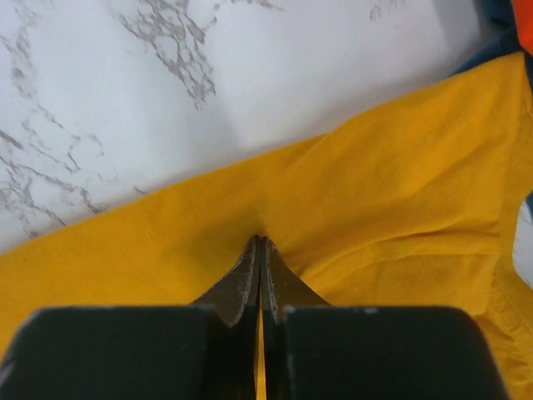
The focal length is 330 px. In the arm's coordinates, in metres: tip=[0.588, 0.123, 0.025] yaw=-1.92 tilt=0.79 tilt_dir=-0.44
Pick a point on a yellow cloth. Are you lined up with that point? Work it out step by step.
Yellow cloth: pixel (391, 208)
Spot straight below the gripper: (260, 245)
Offset right in the image ≈ 0.061 m
Offset up in the image ≈ 0.017 m
Image right, in the arm's axes = (cos(yaw), sin(yaw)) = (cos(-1.92), sin(-1.92)) = (-0.342, -0.940)
Image up, in the arm's axes = (-sin(yaw), cos(yaw)) = (0.940, -0.342)
Move = offset right × image right + offset up × image up = 0.061 × (-0.342, -0.940) + 0.017 × (0.940, -0.342) = (-0.005, -0.063) m
Goal = tip + move = (0.588, 0.123) + (-0.005, -0.063) = (0.583, 0.060) m
Length of the move = √((-0.005)² + (-0.063)²) = 0.063 m
Lined up (within 0.02 m)? 0.063 ≥ 0.02, so no
